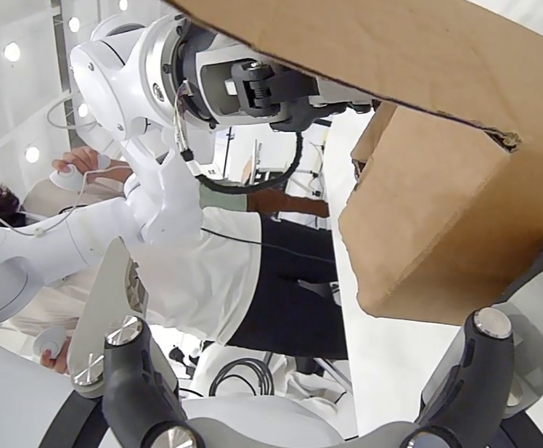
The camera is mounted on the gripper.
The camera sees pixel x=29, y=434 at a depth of 0.358 metres.
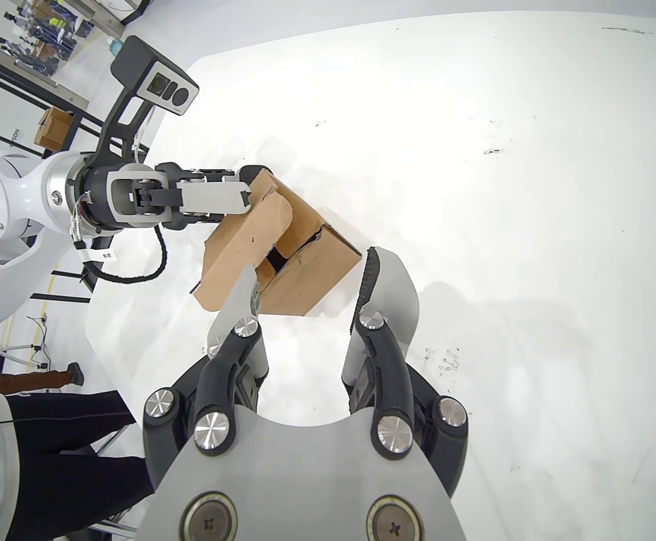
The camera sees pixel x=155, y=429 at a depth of 0.063 metres.
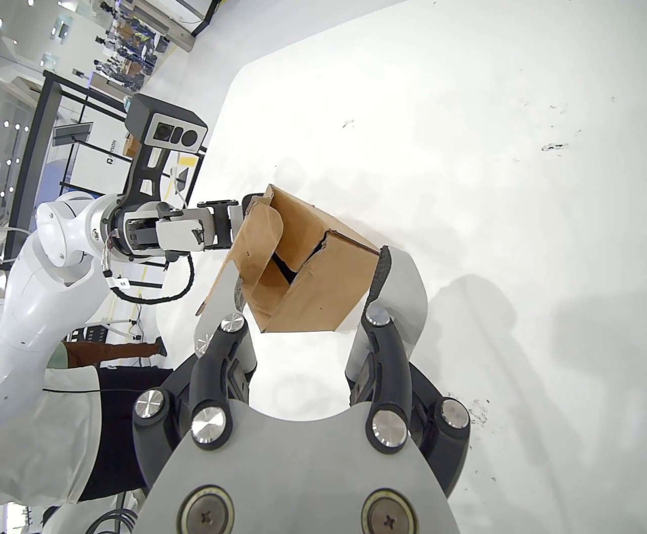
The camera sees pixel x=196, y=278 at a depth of 0.447 metres.
